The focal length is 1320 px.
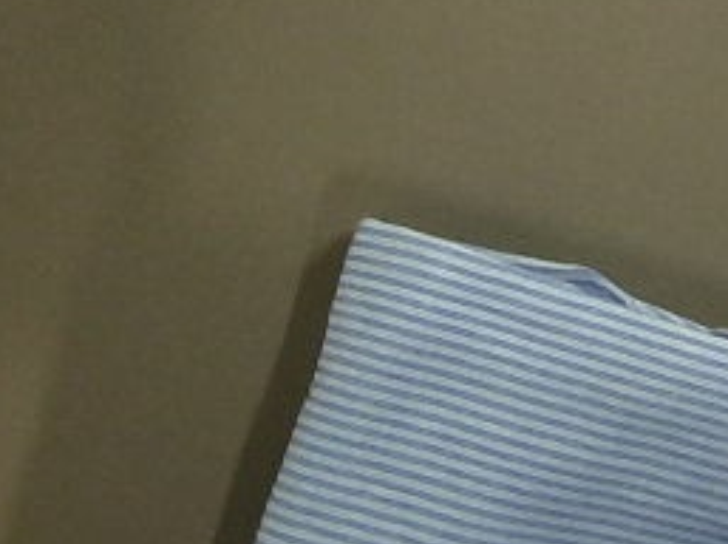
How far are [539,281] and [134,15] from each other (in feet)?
0.287

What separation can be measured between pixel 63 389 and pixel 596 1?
0.124 meters

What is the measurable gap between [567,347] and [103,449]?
0.083 meters

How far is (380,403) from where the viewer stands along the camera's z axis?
23.5 cm

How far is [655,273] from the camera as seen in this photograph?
0.848 ft

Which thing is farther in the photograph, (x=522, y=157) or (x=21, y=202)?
(x=522, y=157)

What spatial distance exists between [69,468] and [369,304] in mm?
57

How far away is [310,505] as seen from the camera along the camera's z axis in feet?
0.752

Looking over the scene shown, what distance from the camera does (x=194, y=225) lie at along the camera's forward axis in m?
0.240

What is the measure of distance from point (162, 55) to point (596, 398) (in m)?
0.100

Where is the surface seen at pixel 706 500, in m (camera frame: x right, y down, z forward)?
(0.063, 0.042, 0.245)

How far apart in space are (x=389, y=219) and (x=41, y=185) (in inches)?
2.43

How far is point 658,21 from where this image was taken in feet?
0.856

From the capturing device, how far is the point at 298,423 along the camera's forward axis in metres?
0.233

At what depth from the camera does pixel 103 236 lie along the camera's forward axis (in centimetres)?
23.7

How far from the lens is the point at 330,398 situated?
0.767 feet

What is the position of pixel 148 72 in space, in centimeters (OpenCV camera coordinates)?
(-3.8, -3.6, 23.9)

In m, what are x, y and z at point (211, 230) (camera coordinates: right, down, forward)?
(-0.027, -0.008, 0.241)

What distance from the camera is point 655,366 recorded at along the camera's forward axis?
0.806ft
